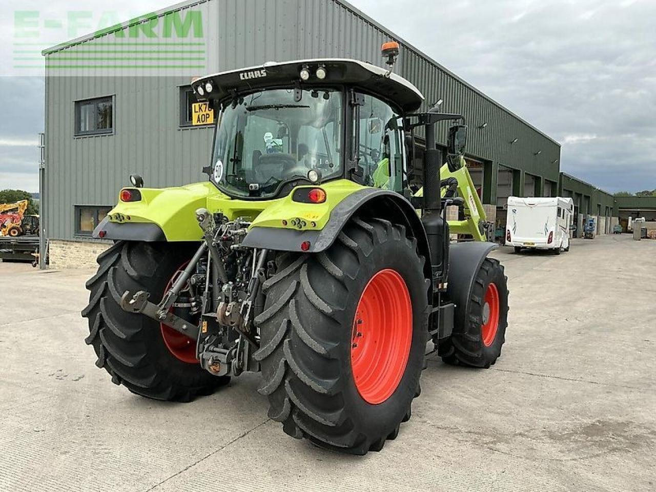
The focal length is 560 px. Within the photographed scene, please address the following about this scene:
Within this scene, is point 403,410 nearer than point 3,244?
Yes

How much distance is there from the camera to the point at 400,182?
183 inches

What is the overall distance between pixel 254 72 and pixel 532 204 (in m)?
21.8

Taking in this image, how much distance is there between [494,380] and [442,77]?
54.7 feet

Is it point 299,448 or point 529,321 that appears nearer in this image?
point 299,448

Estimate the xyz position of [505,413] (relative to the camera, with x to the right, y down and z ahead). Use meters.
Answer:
(1.33, 1.26, 4.23)

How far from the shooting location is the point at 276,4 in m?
11.6

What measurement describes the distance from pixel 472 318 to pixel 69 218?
14283 millimetres

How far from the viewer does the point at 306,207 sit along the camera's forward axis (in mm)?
3221

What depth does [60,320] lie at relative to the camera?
7789 mm

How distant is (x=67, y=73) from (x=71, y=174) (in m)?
2.86

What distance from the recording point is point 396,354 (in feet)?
12.9

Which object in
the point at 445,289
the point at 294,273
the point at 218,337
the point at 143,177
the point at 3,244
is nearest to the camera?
the point at 294,273

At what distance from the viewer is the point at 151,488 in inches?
116

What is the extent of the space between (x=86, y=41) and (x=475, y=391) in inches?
581

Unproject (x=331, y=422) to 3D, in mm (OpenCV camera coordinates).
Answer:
(18, 961, 3080)

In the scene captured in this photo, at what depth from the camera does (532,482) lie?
122 inches

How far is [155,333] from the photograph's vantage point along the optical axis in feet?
13.3

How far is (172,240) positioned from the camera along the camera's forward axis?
3887 mm

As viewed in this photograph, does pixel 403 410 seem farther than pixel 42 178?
No

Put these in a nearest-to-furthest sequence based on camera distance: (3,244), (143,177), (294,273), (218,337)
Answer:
1. (294,273)
2. (218,337)
3. (143,177)
4. (3,244)

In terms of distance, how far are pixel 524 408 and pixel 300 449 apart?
6.27ft

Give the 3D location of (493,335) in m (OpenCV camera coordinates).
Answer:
(1.69, 0.92, 5.78)
